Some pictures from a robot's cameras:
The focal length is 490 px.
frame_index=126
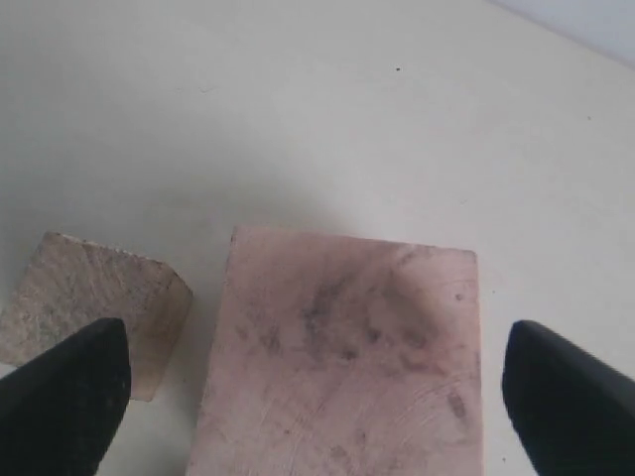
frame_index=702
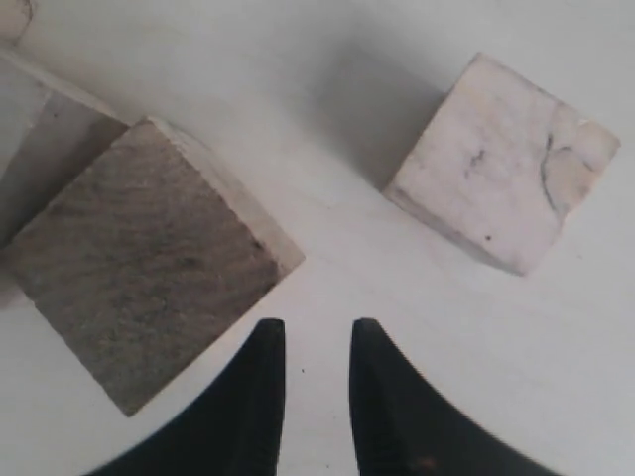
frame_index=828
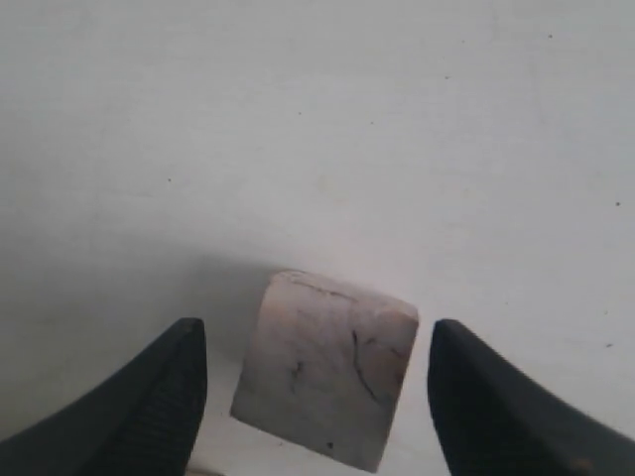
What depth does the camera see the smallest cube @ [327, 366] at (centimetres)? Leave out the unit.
12.0

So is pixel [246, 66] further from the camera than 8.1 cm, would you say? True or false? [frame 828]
true

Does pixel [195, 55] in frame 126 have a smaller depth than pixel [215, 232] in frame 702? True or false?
false

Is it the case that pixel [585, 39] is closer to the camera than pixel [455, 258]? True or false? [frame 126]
false

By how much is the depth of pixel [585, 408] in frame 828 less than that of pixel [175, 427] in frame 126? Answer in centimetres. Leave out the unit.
5.7

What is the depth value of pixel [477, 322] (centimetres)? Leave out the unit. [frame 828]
15.6

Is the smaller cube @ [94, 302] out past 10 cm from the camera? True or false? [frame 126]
true

